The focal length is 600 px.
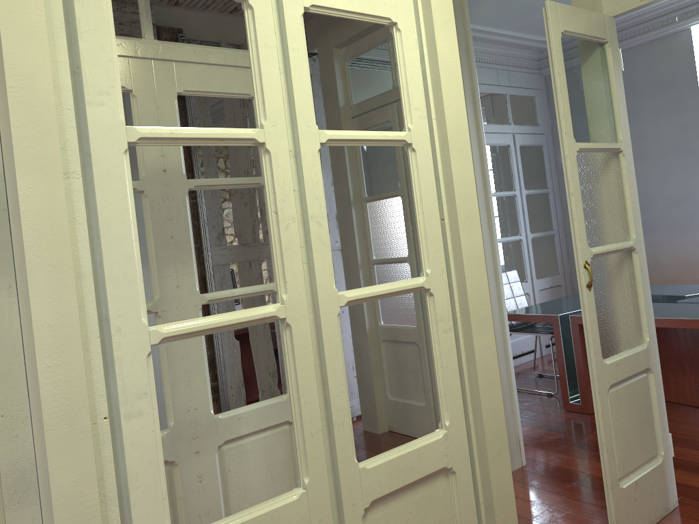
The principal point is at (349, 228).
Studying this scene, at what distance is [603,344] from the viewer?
2.44 meters

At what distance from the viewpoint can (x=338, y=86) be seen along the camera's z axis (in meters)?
4.16

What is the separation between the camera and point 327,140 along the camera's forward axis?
1626 millimetres

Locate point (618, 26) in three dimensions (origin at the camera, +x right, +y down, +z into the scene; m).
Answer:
(2.44, -1.83, 5.48)

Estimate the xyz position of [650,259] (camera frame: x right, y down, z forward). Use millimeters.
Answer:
(2767, 289, 5562)

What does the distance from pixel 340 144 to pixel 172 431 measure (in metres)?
1.23

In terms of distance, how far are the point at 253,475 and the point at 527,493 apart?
1424 mm

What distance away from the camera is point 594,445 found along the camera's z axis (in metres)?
3.46

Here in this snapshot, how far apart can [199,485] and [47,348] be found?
1.28m

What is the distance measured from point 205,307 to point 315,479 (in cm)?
253

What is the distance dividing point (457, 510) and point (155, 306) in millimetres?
1208

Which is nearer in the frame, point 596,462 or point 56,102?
point 56,102

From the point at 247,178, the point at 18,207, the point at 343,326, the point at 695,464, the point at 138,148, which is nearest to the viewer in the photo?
the point at 18,207

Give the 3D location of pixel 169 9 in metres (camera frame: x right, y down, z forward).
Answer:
(-1.19, -1.44, 3.99)

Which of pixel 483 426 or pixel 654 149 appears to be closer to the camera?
pixel 483 426

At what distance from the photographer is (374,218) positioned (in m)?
4.11

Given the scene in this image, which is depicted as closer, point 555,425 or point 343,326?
point 555,425

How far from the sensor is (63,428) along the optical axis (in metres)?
1.13

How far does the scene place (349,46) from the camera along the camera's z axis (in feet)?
13.6

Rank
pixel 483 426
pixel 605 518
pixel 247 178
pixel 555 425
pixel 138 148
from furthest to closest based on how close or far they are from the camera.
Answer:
pixel 555 425, pixel 605 518, pixel 247 178, pixel 138 148, pixel 483 426

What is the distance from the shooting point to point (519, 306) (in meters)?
5.08

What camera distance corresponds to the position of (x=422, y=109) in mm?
1847

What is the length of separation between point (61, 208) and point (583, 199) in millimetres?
1974
